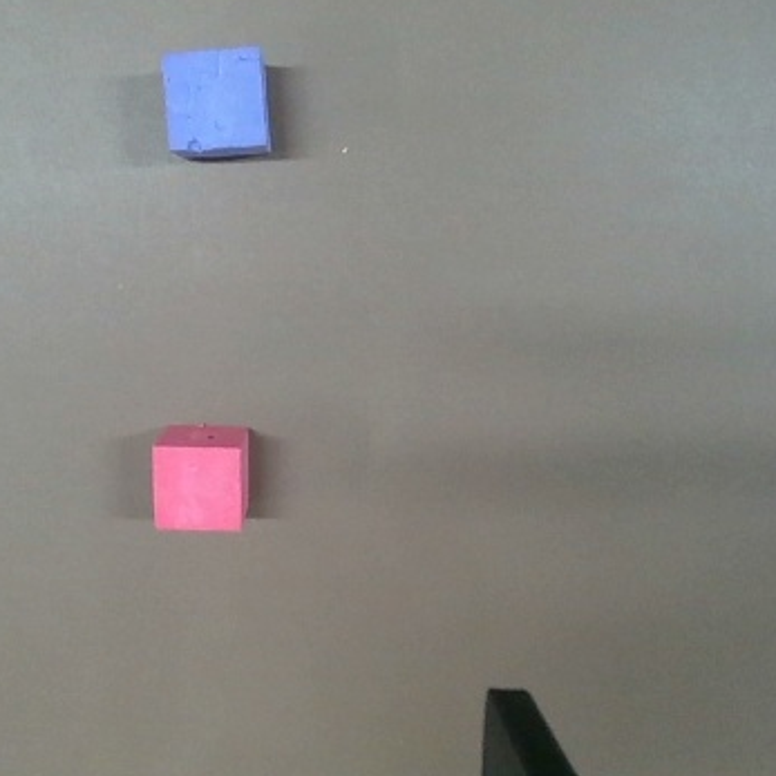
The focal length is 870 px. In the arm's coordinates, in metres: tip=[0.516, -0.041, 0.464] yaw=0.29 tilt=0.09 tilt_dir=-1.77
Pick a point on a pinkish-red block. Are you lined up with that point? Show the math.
Pinkish-red block: at (197, 479)
Spot straight below the gripper: (296, 388)
Gap right in the picture ≈ -0.066 m
Gap up in the picture ≈ -0.053 m
Picture right, in the arm's axes = (cos(yaw), sin(yaw)) = (cos(0.29), sin(0.29)) = (0.958, 0.286)
Picture up, in the arm's axes = (-sin(yaw), cos(yaw)) = (-0.286, 0.958)
Move = gap right * picture right + gap up * picture up = -0.066 * (0.958, 0.286) + (-0.053) * (-0.286, 0.958) = (-0.048, -0.070) m
Goal = tip + move = (0.516, -0.041) + (-0.048, -0.070) = (0.468, -0.111) m
Length of the move = sqrt((-0.048)^2 + (-0.070)^2) = 0.085 m
Lined up (within 0.02 m)? 0.085 >= 0.02, so no
